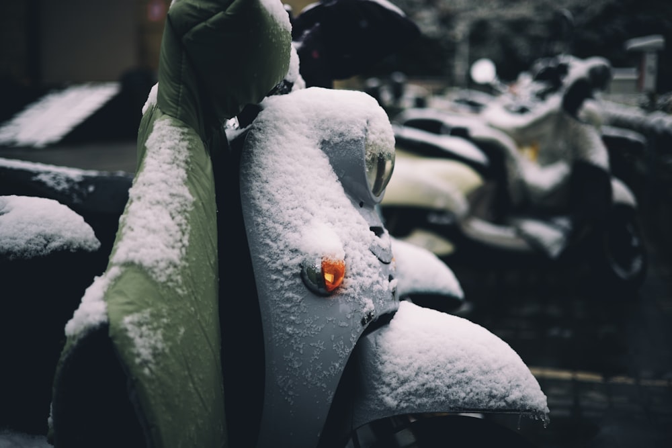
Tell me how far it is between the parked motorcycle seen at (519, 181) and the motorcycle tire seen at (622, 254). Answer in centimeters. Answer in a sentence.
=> The straight-line distance between the parked motorcycle seen at (519, 181) and the motorcycle tire seen at (622, 254) is 59.3 cm.
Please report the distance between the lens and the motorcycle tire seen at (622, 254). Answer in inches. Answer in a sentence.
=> In this image, the depth of the motorcycle tire seen at (622, 254) is roughly 171.7 in.
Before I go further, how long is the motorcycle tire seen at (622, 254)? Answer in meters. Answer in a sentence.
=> Measured end to end, the motorcycle tire seen at (622, 254) is approximately 0.407 m.
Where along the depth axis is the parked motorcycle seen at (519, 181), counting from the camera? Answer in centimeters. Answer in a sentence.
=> Relative to the camera, the parked motorcycle seen at (519, 181) sits at a depth of 439.7 cm.
